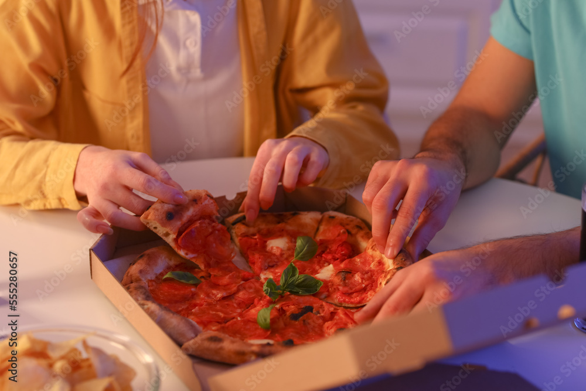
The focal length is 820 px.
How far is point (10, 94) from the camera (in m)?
1.12
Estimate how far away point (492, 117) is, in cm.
126.9
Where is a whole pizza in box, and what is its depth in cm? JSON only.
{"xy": [255, 276], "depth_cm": 90.9}
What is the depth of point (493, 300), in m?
0.58
